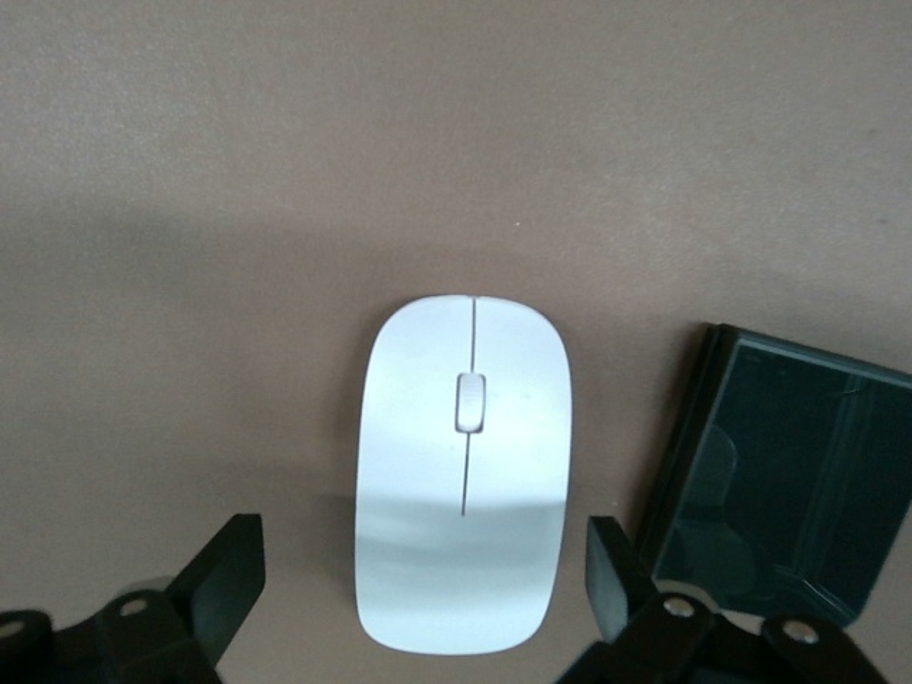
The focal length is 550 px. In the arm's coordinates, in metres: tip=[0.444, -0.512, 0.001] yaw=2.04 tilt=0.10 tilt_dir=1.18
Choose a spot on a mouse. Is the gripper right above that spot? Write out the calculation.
Mouse: at (466, 406)
Where the gripper would land: (425, 556)
Error right in the image ≈ 0.012 m
Error up in the image ≈ 0.050 m
Image right, in the arm's axes = (cos(yaw), sin(yaw)) = (cos(2.04), sin(2.04)) = (-0.452, 0.892)
Image up, in the arm's axes = (-sin(yaw), cos(yaw)) = (-0.892, -0.452)
Move = error right × image right + error up × image up = 0.012 × (-0.452, 0.892) + 0.050 × (-0.892, -0.452) = (-0.050, -0.012) m
New position = tip + move = (0.444, -0.512) + (-0.050, -0.012) = (0.394, -0.524) m
Distance to move = √((-0.050)² + (-0.012)²) = 0.051 m
Lined up (within 0.02 m)? 0.051 ≥ 0.02, so no
